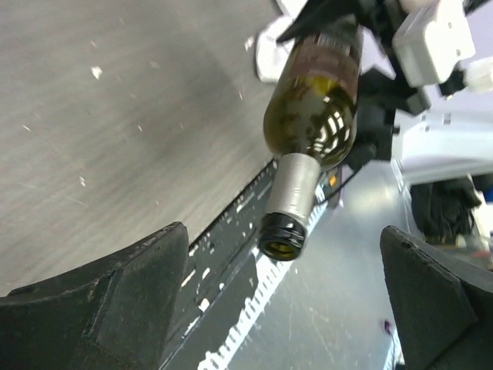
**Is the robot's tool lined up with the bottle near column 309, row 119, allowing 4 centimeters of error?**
yes

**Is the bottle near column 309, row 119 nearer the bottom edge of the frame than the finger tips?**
No.

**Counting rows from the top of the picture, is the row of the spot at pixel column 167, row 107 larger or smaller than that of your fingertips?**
Smaller.

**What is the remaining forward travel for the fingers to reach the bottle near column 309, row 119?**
Approximately 10 centimeters.

